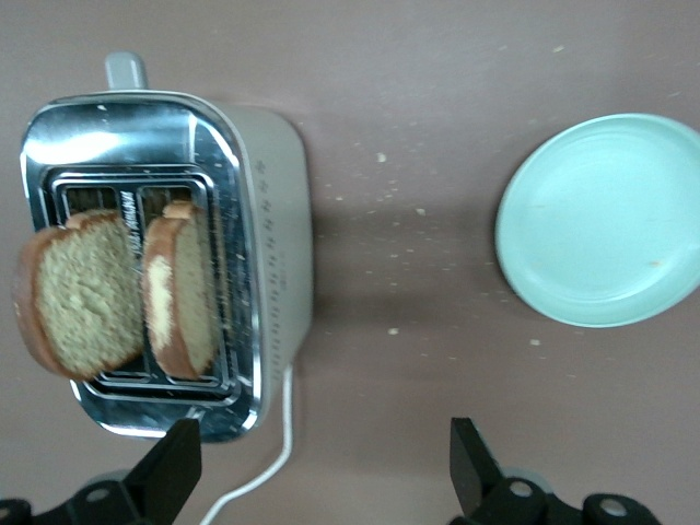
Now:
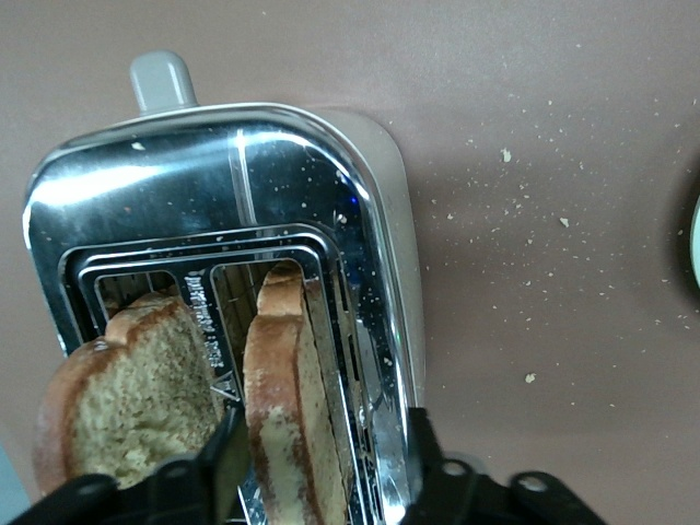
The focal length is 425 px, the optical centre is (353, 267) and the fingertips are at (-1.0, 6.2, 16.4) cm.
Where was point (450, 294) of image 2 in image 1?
[336, 258]
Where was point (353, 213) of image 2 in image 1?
[225, 162]
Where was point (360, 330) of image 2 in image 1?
[227, 237]
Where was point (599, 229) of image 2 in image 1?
[446, 219]
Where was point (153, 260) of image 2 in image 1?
[103, 180]
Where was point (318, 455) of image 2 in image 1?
[186, 297]
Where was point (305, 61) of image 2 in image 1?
[242, 71]
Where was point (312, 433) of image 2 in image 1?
[182, 281]
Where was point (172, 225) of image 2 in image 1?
[117, 157]
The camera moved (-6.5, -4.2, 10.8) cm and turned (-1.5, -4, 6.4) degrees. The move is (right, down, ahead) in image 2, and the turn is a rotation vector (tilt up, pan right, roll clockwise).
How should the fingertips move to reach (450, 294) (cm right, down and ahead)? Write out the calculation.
Same point in image 1: (336, 258)
Lens distortion: small
With the camera's turn undone = (336, 258) rotated by (1.5, 4, -6.4) degrees = (364, 247)
Parallax in x = 364 - 450 = -86 px
Pixels from centre = 364 - 353 = 11 px
Depth = (focal length · move right - pixels from centre · move ahead) / parallax = (425 · (-6.5) - 11 · 10.8) / (-86) = (-2762.5 - 118.8) / (-86) = -2881.3 / (-86) = 33.5 cm
Right of the camera = (x - centre x) · depth / focal length = (450 - 353) · 33.5 / 425 = 7.6 cm
Down from the camera = (y - centre y) · depth / focal length = (294 - 267) · 33.5 / 425 = 2.1 cm
Offset = (right, down, depth) - fingertips = (7.6, 2.1, 33.5) - (-1.0, 6.2, 16.4) = (8.6, -4.1, 17.1) cm
Is that point where the fingertips would close? no
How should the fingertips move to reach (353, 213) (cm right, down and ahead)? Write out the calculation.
Same point in image 1: (225, 162)
Lens distortion: small
With the camera's turn undone = (225, 162) rotated by (1.5, 4, -6.4) degrees = (245, 165)
Parallax in x = 245 - 353 = -108 px
Pixels from centre = 245 - 353 = -108 px
Depth = (focal length · move right - pixels from centre · move ahead) / parallax = (425 · (-6.5) - (-108) · 10.8) / (-108) = (-2762.5 - (-1166.4)) / (-108) = -1596.1 / (-108) = 14.8 cm
Right of the camera = (x - centre x) · depth / focal length = (353 - 353) · 14.8 / 425 = 0.0 cm
Down from the camera = (y - centre y) · depth / focal length = (213 - 267) · 14.8 / 425 = -1.9 cm
Offset = (right, down, depth) - fingertips = (0.0, -1.9, 14.8) - (-1.0, 6.2, 16.4) = (1.0, -8.1, -1.6) cm
Is that point where the fingertips would close? no
